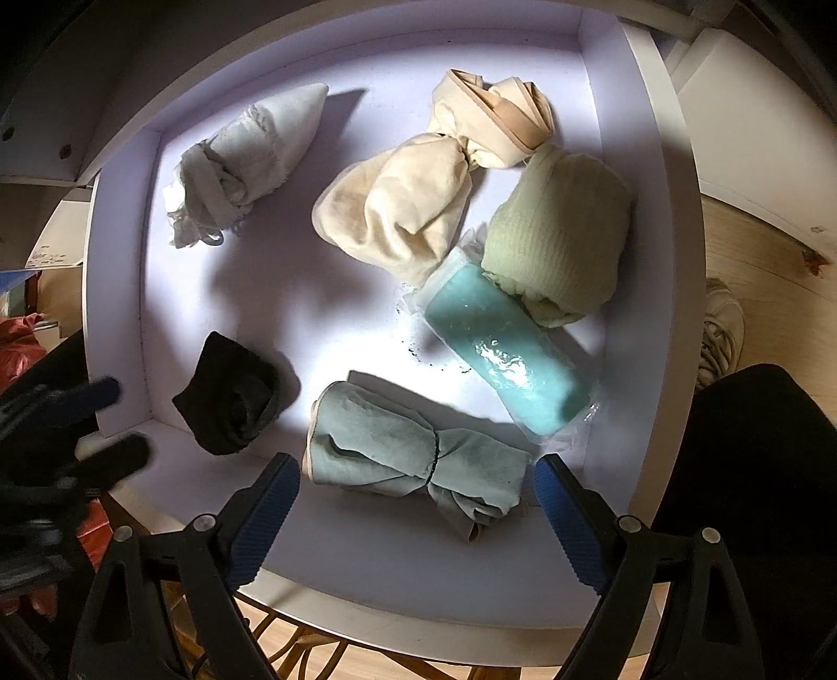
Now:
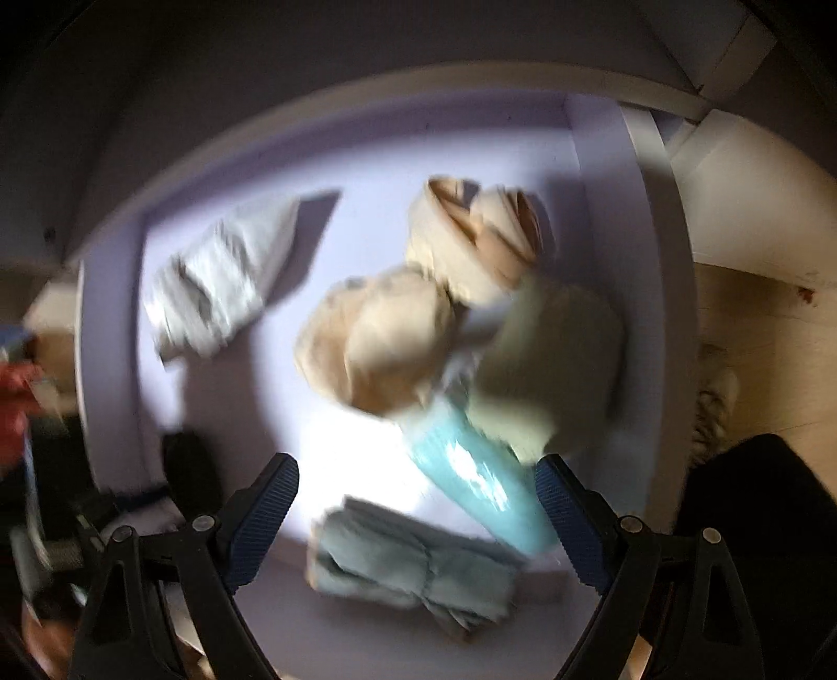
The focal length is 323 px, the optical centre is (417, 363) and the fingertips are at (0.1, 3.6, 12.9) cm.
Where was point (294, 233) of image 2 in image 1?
[319, 123]
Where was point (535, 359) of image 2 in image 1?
[549, 210]
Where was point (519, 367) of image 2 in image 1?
[533, 216]
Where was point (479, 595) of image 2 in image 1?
[489, 478]
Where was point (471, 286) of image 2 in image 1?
[488, 149]
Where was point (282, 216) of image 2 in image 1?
[311, 99]
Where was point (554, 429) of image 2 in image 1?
[569, 278]
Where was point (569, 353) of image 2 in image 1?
[582, 206]
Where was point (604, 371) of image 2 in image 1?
[615, 229]
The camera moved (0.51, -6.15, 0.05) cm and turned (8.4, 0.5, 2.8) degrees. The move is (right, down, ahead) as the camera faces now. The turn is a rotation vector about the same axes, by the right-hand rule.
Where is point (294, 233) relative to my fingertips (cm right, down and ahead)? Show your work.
In image 1: (319, 123)
Lens distortion: too large to triangulate
Depth by eye ≈ 23.9 cm
Right of the camera ≈ -10.2 cm
Down from the camera ≈ -10.9 cm
From the fingertips = (right, down, depth) - fingertips = (-10.2, -10.9, 23.9) - (0.1, 3.6, 12.9) = (-10.3, -14.5, 11.0) cm
Between the fingers? no
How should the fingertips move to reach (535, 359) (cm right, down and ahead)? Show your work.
In image 1: (549, 210)
Lens distortion: too large to triangulate
Depth by eye ≈ 15.9 cm
Right of the camera ≈ 6.1 cm
Down from the camera ≈ -0.2 cm
From the fingertips = (right, down, depth) - fingertips = (6.1, -0.2, 15.9) - (0.1, 3.6, 12.9) = (6.0, -3.8, 3.0) cm
Between the fingers? no
